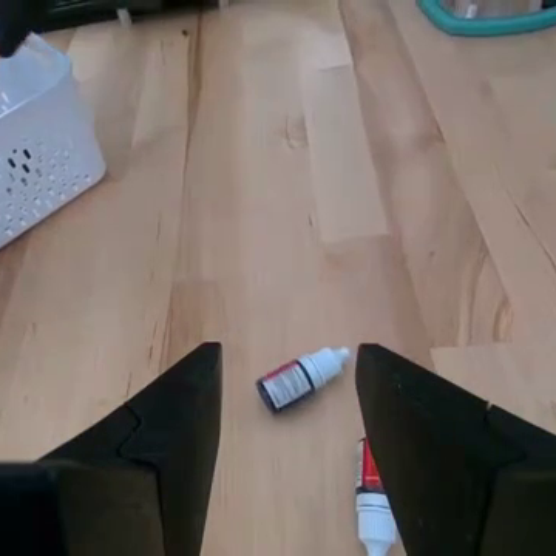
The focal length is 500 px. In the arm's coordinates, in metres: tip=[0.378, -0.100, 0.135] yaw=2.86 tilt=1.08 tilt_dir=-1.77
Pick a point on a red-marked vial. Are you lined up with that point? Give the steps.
Red-marked vial: at (369, 502)
Where the gripper would land, going straight down: (319, 538)
Offset right in the picture ≈ 0.022 m
Offset up in the picture ≈ 0.008 m
Picture right, in the arm's axes = (cos(yaw), sin(yaw)) = (cos(2.86), sin(2.86)) = (-0.961, 0.278)
Picture up, in the arm's axes = (-sin(yaw), cos(yaw)) = (-0.278, -0.961)
Move = offset right * picture right + offset up * picture up = 0.022 * (-0.961, 0.278) + 0.008 * (-0.278, -0.961) = (-0.023, -0.002) m
Target = tip + move = (0.378, -0.100) + (-0.023, -0.002) = (0.355, -0.102) m
Distance to move = sqrt((-0.023)^2 + (-0.002)^2) = 0.023 m
Lined up (within 0.02 m)? 0.023 >= 0.02, so no
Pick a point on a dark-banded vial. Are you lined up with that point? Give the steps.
Dark-banded vial: at (300, 379)
Where the gripper would land, going straight down: (319, 538)
Offset right in the picture ≈ -0.002 m
Offset up in the picture ≈ 0.066 m
Picture right, in the arm's axes = (cos(yaw), sin(yaw)) = (cos(2.86), sin(2.86)) = (-0.961, 0.278)
Picture up, in the arm's axes = (-sin(yaw), cos(yaw)) = (-0.278, -0.961)
Move = offset right * picture right + offset up * picture up = -0.002 * (-0.961, 0.278) + 0.066 * (-0.278, -0.961) = (-0.016, -0.064) m
Target = tip + move = (0.378, -0.100) + (-0.016, -0.064) = (0.362, -0.164) m
Distance to move = sqrt((-0.016)^2 + (-0.064)^2) = 0.066 m
Lined up (within 0.02 m)? 0.066 >= 0.02, so no
